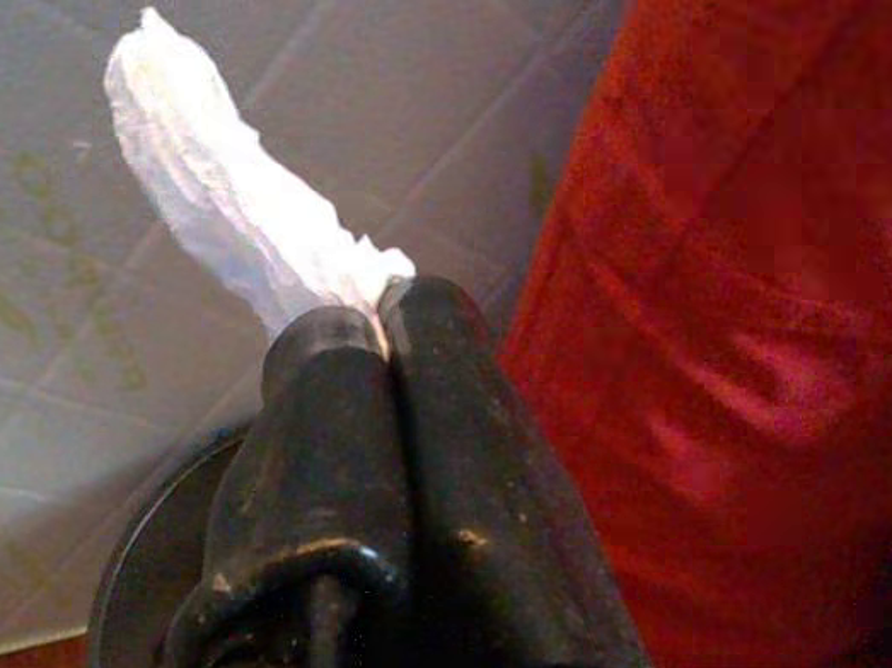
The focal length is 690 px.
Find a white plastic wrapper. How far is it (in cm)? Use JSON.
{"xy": [237, 212], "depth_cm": 10.0}
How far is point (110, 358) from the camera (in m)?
0.397
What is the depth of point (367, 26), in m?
0.293
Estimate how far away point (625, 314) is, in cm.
30.0
